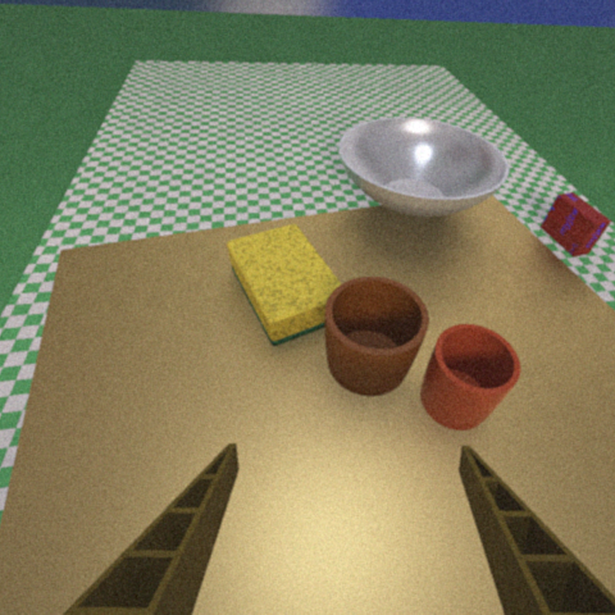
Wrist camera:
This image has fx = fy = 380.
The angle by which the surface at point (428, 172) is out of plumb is 56°.
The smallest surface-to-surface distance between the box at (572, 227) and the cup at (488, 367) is 19.6 cm.
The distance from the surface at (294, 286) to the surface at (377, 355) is 9.6 cm.
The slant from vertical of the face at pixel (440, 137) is 32°.
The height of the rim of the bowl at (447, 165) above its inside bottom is 5.0 cm.
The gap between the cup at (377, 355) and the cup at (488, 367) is 0.7 cm.
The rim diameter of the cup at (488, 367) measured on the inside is 4.3 cm.
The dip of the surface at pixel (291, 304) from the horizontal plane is 1°.
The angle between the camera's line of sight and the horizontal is 48°.
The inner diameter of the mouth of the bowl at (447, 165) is 16.8 cm.
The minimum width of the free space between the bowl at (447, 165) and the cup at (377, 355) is 11.0 cm.
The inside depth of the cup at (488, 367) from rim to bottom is 4.6 cm.
